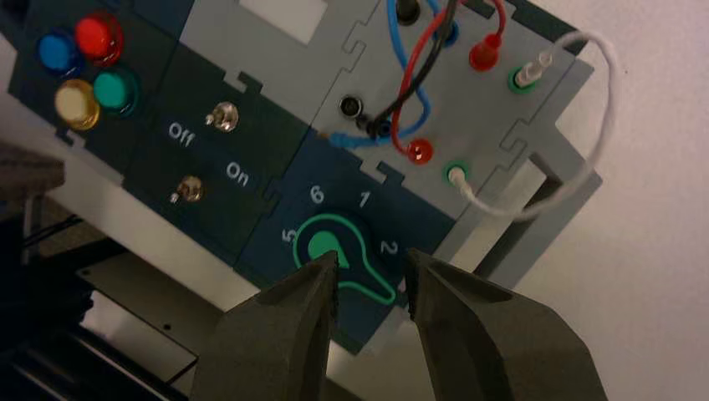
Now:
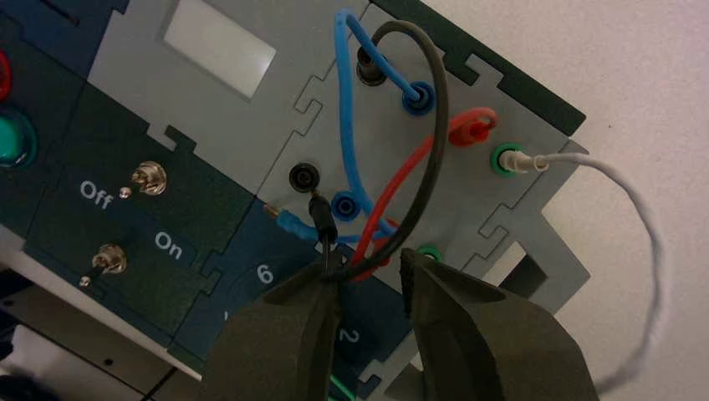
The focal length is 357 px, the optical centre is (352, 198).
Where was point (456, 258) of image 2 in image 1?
[481, 170]
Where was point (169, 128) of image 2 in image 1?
[241, 74]
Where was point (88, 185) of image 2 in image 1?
[175, 126]
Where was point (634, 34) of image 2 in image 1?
out of view
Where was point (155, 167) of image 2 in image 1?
[230, 106]
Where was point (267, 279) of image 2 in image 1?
[318, 199]
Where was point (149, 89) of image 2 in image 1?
[226, 43]
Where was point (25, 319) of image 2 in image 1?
[100, 286]
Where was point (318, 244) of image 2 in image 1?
[362, 164]
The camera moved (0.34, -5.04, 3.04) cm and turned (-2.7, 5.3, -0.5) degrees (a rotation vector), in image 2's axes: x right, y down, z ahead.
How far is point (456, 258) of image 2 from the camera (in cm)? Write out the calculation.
Match in image 1: (481, 170)
Lens distortion: small
With the camera's turn undone = (481, 170) rotated by (2.7, -5.3, 0.5) degrees = (446, 155)
Parallax in y = 155 − 258 = -103 px
Pixels from centre = 155 − 198 = -43 px
Depth = (focal length × move down − pixels from centre × move ahead) ÷ parallax = (357 × (-5.04) − (-43) × 3.04) ÷ (-103) = (-1799.28 − (-130.72)) ÷ (-103) = -1668.56 ÷ (-103) = 16.2 cm
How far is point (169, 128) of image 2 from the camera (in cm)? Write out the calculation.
Match in image 1: (241, 74)
Lens distortion: small
With the camera's turn undone = (241, 74) rotated by (2.7, -5.3, 0.5) degrees = (202, 49)
Parallax in y = 49 − 128 = -79 px
Pixels from centre = 49 − 198 = -149 px
Depth = (focal length × move down − pixels from centre × move ahead) ÷ parallax = (357 × (-5.04) − (-149) × 3.04) ÷ (-79) = (-1799.28 − (-452.96)) ÷ (-79) = -1346.32 ÷ (-79) = 17.0 cm
